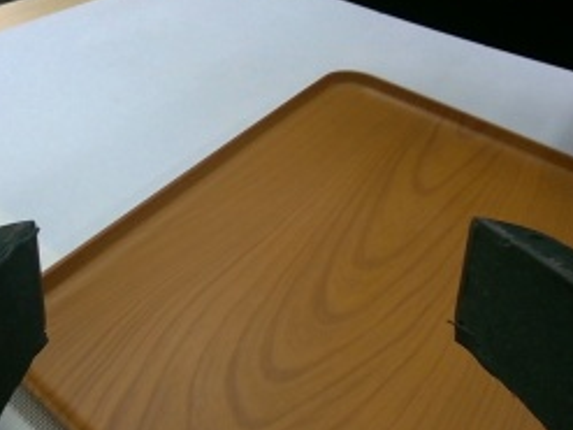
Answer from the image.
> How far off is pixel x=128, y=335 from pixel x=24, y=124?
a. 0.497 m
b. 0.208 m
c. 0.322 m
b
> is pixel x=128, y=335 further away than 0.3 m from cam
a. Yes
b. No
b
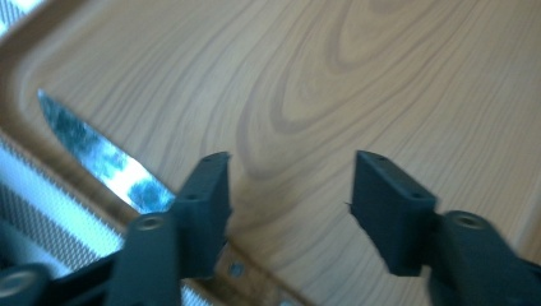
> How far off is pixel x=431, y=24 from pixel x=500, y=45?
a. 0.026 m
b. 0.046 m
b
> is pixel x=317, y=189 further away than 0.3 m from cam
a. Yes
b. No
b
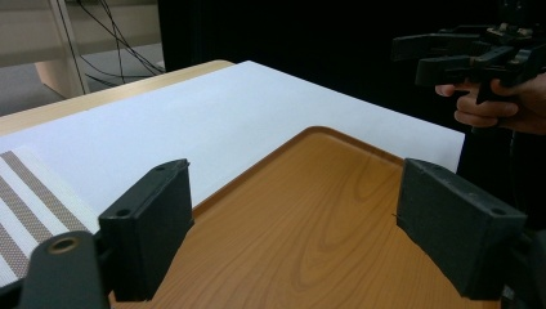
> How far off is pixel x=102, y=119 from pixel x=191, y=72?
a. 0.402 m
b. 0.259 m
b
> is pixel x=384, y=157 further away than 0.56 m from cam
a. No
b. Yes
a
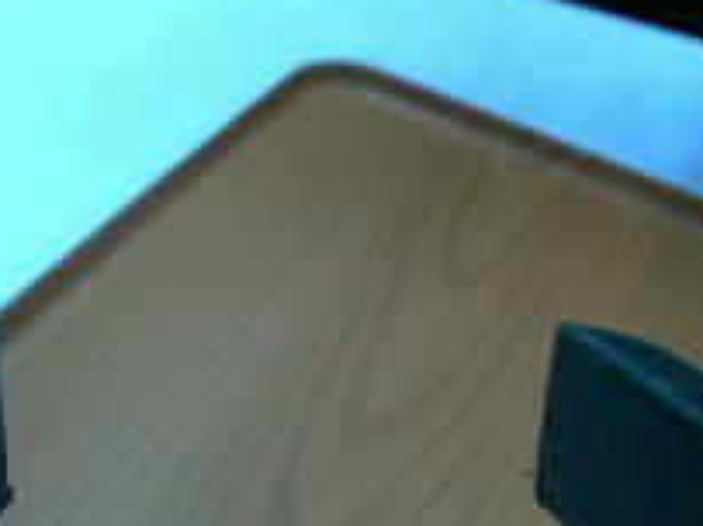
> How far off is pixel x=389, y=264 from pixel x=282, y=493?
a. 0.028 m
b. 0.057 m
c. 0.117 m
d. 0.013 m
c
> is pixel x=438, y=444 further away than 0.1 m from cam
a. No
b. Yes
b
